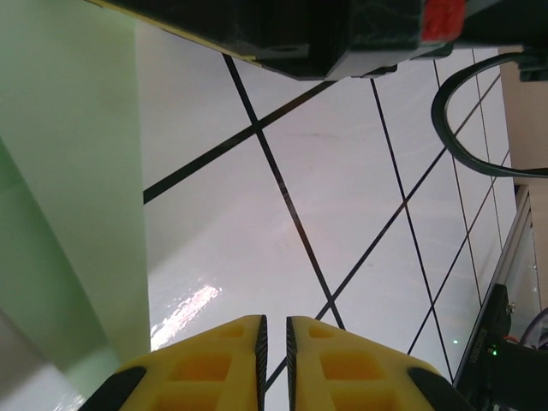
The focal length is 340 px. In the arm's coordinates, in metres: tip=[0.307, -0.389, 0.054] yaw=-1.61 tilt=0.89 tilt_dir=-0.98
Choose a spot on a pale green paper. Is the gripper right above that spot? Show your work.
Pale green paper: pixel (69, 106)
Spot straight below the gripper: (194, 301)
Error right in the picture ≈ -0.041 m
Error up in the picture ≈ 0.062 m
Picture right, in the arm's axes = (cos(yaw), sin(yaw)) = (cos(-1.61), sin(-1.61)) = (-0.039, -0.999)
Picture up, in the arm's axes = (-sin(yaw), cos(yaw)) = (0.999, -0.039)
Move = error right × picture right + error up × picture up = -0.041 × (-0.039, -0.999) + 0.062 × (0.999, -0.039) = (0.064, 0.039) m
Target = tip + move = (0.307, -0.389) + (0.064, 0.039) = (0.371, -0.350) m
Length of the move = √(0.064² + 0.039²) = 0.075 m
Lined up (within 0.02 m)? 0.075 ≥ 0.02, so no
